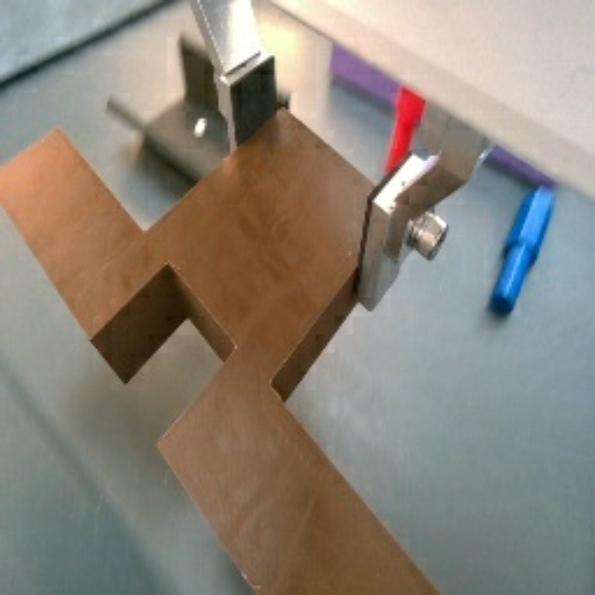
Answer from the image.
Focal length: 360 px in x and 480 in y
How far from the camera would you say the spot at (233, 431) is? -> 10.7 cm
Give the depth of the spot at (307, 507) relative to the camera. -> 9.9 cm
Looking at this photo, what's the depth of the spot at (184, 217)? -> 13.7 cm
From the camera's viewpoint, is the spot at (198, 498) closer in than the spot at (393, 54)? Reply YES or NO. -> NO
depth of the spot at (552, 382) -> 23.1 cm
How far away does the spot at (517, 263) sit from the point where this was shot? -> 25.6 cm
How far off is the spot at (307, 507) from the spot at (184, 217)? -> 8.8 cm
